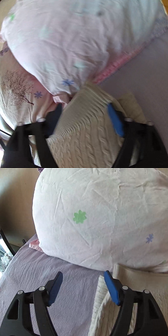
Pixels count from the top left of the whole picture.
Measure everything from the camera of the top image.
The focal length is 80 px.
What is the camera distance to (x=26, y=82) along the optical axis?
194 millimetres

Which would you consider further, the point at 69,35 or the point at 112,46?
the point at 112,46

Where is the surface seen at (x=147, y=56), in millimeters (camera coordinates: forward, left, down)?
(122, -135, -60)

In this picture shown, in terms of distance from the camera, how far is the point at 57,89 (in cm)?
17.9

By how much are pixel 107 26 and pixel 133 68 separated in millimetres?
100

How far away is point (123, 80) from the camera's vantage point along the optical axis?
0.146 metres

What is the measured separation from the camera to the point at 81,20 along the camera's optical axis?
79mm

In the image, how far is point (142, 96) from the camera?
0.330 feet

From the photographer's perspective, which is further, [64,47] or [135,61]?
[135,61]

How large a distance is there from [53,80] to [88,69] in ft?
0.237

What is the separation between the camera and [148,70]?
111 mm

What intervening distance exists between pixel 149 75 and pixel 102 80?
0.106 meters

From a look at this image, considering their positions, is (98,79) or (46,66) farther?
(98,79)

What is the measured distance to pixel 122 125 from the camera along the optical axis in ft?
0.204

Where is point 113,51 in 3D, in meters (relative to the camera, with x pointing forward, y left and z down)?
(0.125, -0.051, -0.058)

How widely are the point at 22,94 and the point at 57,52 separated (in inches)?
7.42

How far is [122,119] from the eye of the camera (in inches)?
2.75

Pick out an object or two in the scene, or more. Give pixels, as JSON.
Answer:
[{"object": "sheet", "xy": [156, 77]}, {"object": "sweater", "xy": [85, 131]}]
